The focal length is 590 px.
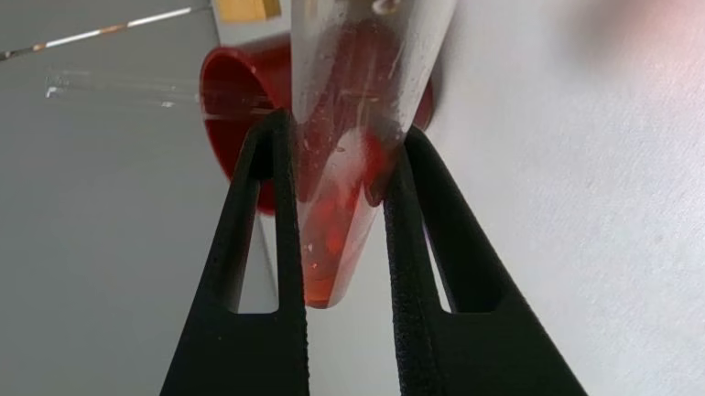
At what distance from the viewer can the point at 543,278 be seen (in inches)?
11.39

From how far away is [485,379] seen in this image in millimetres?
75

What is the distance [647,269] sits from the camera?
24.5cm

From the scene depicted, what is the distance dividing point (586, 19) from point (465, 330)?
17.7cm

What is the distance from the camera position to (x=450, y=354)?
3.08 inches

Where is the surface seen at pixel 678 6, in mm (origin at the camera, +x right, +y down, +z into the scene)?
(104, -62, 197)

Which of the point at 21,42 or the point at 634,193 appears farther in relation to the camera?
the point at 21,42

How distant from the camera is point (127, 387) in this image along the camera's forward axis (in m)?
0.480

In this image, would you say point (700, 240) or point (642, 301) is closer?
point (700, 240)

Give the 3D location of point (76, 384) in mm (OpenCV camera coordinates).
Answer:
(-217, 146, 452)

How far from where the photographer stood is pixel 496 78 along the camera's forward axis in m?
0.263

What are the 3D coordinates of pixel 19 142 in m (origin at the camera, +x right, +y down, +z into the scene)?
(-0.230, -0.038, 0.383)

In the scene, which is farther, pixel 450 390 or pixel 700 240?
pixel 700 240

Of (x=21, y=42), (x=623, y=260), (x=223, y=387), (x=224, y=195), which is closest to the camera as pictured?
(x=223, y=387)

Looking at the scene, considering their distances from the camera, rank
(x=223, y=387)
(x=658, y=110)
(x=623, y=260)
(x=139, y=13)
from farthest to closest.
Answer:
1. (x=139, y=13)
2. (x=623, y=260)
3. (x=658, y=110)
4. (x=223, y=387)

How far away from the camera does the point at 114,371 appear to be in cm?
47.0

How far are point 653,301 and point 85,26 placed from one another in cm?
37.3

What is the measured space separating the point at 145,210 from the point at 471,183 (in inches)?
10.59

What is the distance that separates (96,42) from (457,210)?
372mm

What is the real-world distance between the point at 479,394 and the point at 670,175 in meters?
0.180

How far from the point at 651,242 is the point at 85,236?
1.203 ft

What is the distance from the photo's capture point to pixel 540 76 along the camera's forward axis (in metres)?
0.246

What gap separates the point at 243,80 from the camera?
0.292m
